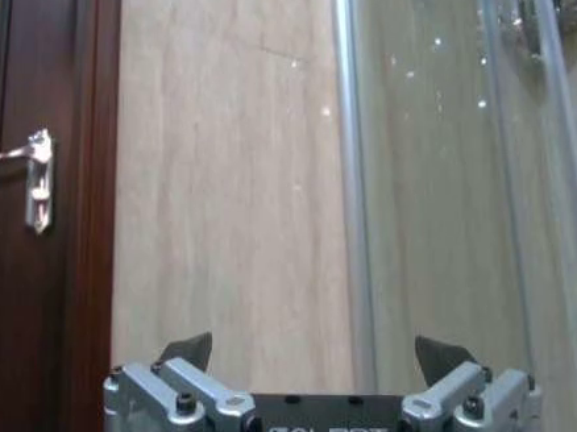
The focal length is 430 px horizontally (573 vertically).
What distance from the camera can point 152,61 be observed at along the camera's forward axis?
0.821 meters

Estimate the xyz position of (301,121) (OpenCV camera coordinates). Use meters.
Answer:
(0.028, -0.159, 0.954)

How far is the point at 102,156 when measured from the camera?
73.8 centimetres

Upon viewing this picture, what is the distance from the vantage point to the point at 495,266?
0.660 m

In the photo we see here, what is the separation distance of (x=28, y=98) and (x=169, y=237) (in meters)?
0.330

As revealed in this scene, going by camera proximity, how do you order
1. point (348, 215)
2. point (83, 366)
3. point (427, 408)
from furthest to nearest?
point (348, 215), point (83, 366), point (427, 408)

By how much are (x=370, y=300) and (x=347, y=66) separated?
1.362ft

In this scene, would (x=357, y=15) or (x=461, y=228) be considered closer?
(x=461, y=228)

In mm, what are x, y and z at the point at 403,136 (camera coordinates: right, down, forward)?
(237, -124, 873)

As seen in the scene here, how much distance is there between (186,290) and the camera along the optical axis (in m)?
0.783

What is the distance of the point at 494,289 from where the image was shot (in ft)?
2.170

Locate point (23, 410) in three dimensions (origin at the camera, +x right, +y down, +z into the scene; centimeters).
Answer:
(-44.4, 24.3, 72.2)

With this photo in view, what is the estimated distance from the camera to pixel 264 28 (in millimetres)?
948

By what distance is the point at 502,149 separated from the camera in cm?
65.9

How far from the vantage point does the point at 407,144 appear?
86.0 cm

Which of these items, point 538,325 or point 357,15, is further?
point 357,15

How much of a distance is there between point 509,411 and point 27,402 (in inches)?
31.43

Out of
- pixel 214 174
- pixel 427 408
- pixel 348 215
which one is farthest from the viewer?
pixel 348 215

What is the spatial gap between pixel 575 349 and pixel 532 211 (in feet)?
0.501

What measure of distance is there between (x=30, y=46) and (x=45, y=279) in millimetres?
335

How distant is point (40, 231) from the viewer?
766 millimetres

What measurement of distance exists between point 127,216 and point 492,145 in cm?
61.9

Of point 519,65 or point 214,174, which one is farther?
point 214,174
